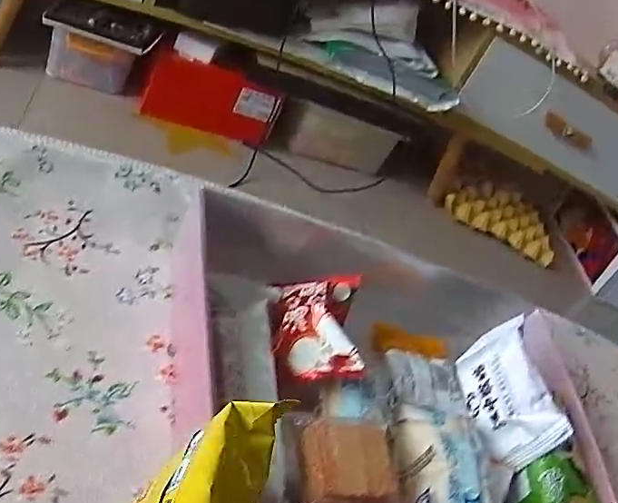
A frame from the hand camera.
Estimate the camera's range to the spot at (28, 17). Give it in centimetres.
83.0 cm

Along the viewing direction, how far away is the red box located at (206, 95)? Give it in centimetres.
87.0 cm

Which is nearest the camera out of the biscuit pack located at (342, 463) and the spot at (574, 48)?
the biscuit pack located at (342, 463)

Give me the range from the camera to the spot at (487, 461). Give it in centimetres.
26.1 cm

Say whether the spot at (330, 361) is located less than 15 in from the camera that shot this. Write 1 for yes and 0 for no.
1

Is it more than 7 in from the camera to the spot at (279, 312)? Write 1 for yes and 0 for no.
1

